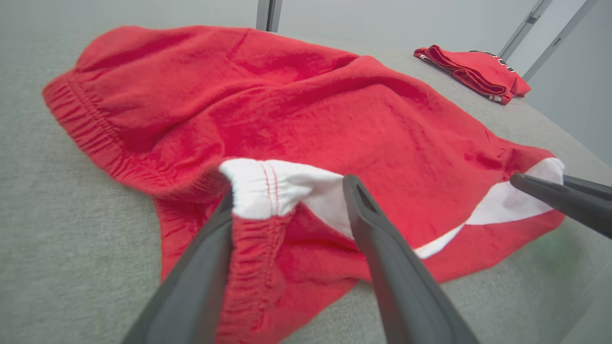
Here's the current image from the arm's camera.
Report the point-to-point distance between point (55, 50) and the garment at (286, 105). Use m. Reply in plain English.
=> Somewhere around 0.230 m.
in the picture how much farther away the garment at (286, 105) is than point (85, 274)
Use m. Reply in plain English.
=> The gap is 0.048 m.
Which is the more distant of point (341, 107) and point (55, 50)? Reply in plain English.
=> The more distant is point (55, 50).
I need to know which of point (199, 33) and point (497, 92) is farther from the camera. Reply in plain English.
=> The farther one is point (497, 92).
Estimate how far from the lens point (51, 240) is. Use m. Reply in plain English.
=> Close to 0.110 m.
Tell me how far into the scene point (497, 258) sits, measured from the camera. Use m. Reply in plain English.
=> Looks like 0.173 m.
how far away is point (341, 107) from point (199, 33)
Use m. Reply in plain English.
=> Roughly 0.106 m in a straight line.
